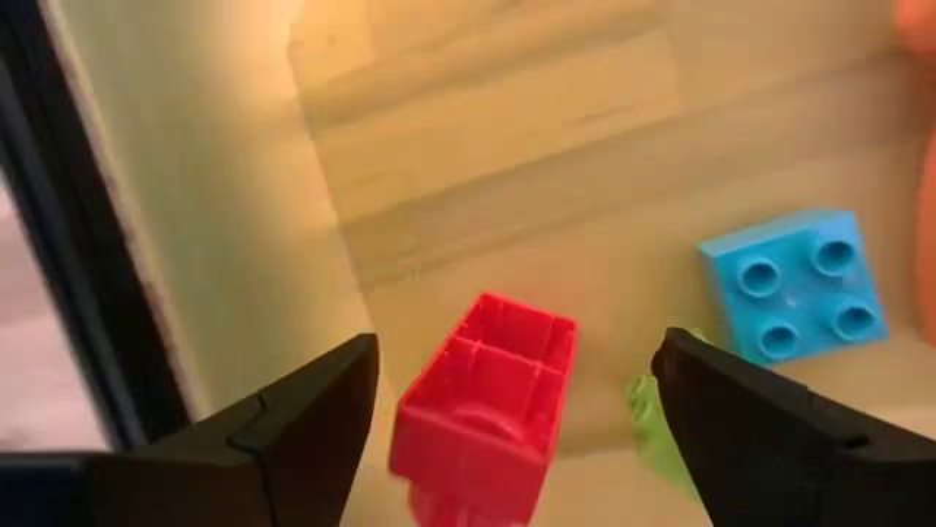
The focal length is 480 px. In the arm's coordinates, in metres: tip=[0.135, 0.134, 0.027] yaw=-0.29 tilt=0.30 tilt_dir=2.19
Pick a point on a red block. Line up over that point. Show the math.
Red block: pixel (481, 403)
Going straight down, the gripper lands at: (531, 317)
Gap right in the picture ≈ -0.007 m
Gap up in the picture ≈ -0.011 m
Picture right, in the arm's axes = (cos(yaw), sin(yaw)) = (cos(-0.29), sin(-0.29)) = (0.958, -0.286)
Picture up, in the arm's axes = (-sin(yaw), cos(yaw)) = (0.286, 0.958)
Move = gap right × picture right + gap up × picture up = -0.007 × (0.958, -0.286) + (-0.011) × (0.286, 0.958) = (-0.010, -0.009) m
Target = tip + move = (0.135, 0.134) + (-0.010, -0.009) = (0.125, 0.125) m
Length of the move = √((-0.010)² + (-0.009)²) = 0.013 m
Lined up already (within 0.02 m)? 0.013 < 0.02, so yes
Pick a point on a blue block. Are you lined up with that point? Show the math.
Blue block: pixel (797, 286)
Going straight down, the gripper lands at: (531, 317)
Gap right in the picture ≈ 0.065 m
Gap up in the picture ≈ 0.014 m
Picture right, in the arm's axes = (cos(yaw), sin(yaw)) = (cos(-0.29), sin(-0.29)) = (0.958, -0.286)
Picture up, in the arm's axes = (-sin(yaw), cos(yaw)) = (0.286, 0.958)
Move = gap right × picture right + gap up × picture up = 0.065 × (0.958, -0.286) + 0.014 × (0.286, 0.958) = (0.066, -0.005) m
Target = tip + move = (0.135, 0.134) + (0.066, -0.005) = (0.201, 0.129) m
Length of the move = √(0.066² + (-0.005)²) = 0.066 m
Lined up (within 0.02 m)? 0.066 ≥ 0.02, so no
